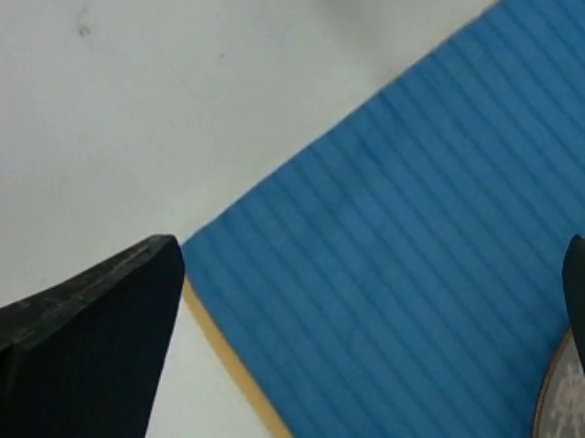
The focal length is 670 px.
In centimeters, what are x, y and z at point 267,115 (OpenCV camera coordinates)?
(-1.3, -5.6, 36.2)

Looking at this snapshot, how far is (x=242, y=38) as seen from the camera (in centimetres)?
36.8

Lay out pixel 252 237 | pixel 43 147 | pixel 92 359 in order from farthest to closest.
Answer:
pixel 43 147 → pixel 252 237 → pixel 92 359

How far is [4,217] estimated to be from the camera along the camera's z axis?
1.294 ft

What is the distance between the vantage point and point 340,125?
1.124ft

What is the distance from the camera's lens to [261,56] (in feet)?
1.196

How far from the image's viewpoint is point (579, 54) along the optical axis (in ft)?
1.058

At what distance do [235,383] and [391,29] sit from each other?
0.202 metres

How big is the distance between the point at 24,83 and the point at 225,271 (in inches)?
6.54

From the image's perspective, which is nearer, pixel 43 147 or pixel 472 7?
pixel 472 7

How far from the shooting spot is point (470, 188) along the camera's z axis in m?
0.332

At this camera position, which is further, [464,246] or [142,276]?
[464,246]

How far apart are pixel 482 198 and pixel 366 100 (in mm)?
80

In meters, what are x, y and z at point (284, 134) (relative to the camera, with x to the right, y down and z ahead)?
(-0.004, -0.046, 0.359)

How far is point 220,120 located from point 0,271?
0.149m

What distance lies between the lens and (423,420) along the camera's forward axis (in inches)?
13.06

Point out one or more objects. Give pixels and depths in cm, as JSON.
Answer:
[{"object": "placemat", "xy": [459, 227], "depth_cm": 33.3}]

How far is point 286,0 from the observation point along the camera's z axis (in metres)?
0.363
